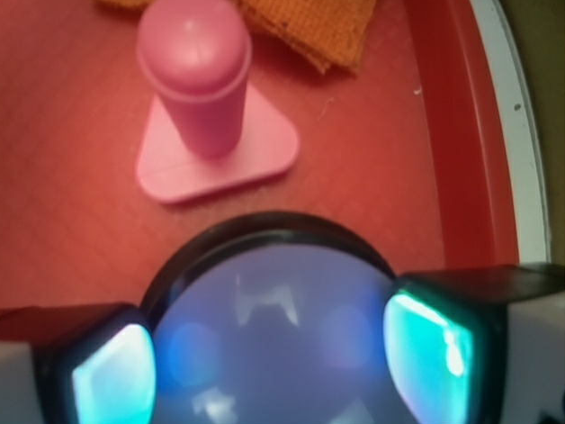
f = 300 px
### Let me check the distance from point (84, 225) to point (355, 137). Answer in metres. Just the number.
0.096

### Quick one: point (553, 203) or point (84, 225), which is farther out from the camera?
point (553, 203)

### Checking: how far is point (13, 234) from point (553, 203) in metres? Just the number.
0.210

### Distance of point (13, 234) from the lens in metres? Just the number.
0.086

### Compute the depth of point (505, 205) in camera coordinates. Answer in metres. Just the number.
0.096

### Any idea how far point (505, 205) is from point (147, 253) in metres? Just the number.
0.118

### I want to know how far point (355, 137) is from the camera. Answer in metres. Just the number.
0.106

